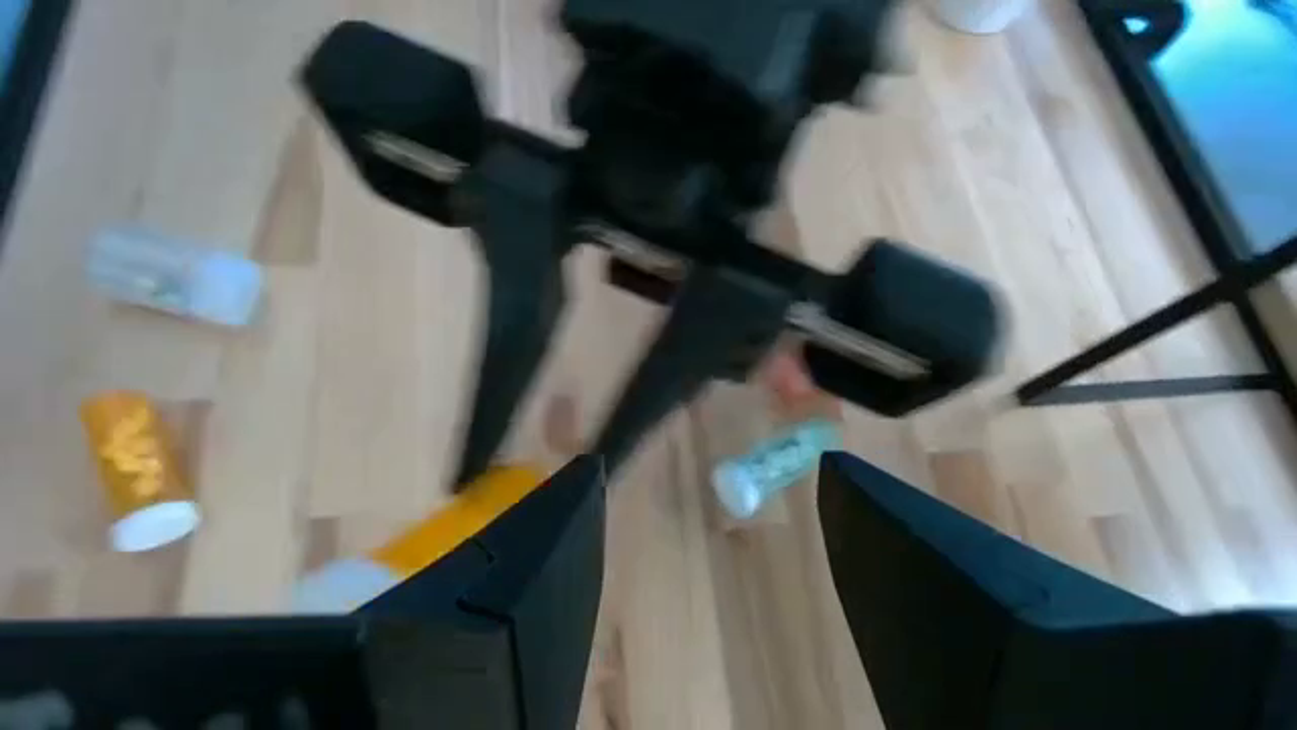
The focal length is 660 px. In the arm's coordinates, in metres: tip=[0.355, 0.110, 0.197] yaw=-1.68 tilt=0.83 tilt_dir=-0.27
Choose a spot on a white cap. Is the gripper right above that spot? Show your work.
White cap: pixel (155, 526)
Where the gripper would land: (605, 607)
Error right in the image ≈ -0.180 m
Error up in the image ≈ 0.023 m
Image right, in the arm's axes = (cos(yaw), sin(yaw)) = (cos(-1.68), sin(-1.68)) = (-0.109, -0.994)
Image up, in the arm's axes = (-sin(yaw), cos(yaw)) = (0.994, -0.109)
Move = error right * image right + error up * image up = -0.180 * (-0.109, -0.994) + 0.023 * (0.994, -0.109) = (0.042, 0.176) m
Goal = tip + move = (0.355, 0.110) + (0.042, 0.176) = (0.397, 0.286) m
Distance to move = sqrt(0.042^2 + 0.176^2) = 0.181 m
Lined up (within 0.02 m)? 0.181 >= 0.02, so no
